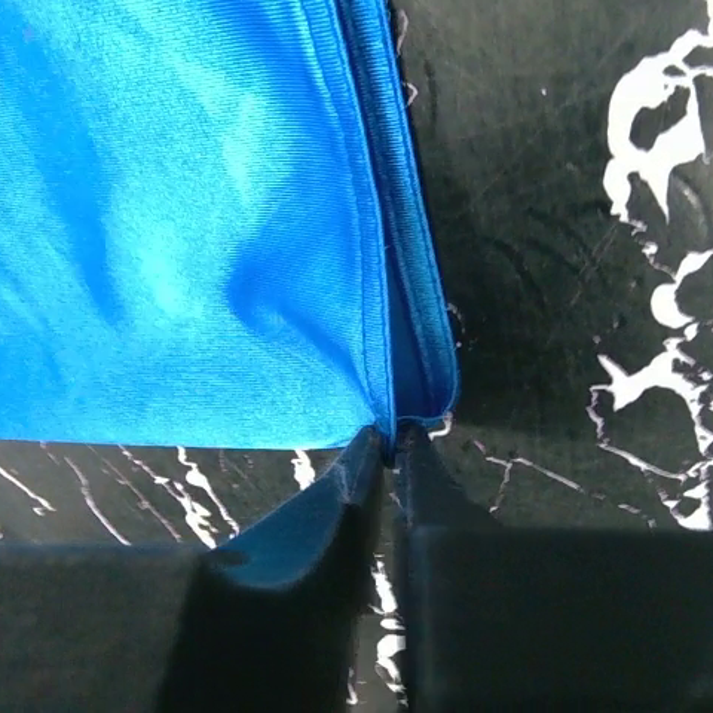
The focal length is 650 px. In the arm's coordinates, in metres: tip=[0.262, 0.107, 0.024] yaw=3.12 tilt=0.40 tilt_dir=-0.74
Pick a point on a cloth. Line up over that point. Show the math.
Cloth: at (112, 251)
Going straight down, the gripper lands at: (400, 415)
Offset right in the picture ~ -0.072 m
Offset up in the picture ~ 0.033 m
Picture right, in the arm's axes = (cos(yaw), sin(yaw)) = (cos(3.12), sin(3.12)) = (-1.000, 0.022)
Picture up, in the arm's axes = (-sin(yaw), cos(yaw)) = (-0.022, -1.000)
Move = offset right * picture right + offset up * picture up = -0.072 * (-1.000, 0.022) + 0.033 * (-0.022, -1.000) = (0.071, -0.035) m
Goal = tip + move = (0.262, 0.107) + (0.071, -0.035) = (0.333, 0.072) m
Length of the move = sqrt(0.071**2 + (-0.035)**2) = 0.079 m
Already lined up (within 0.02 m)? 0.079 >= 0.02, so no
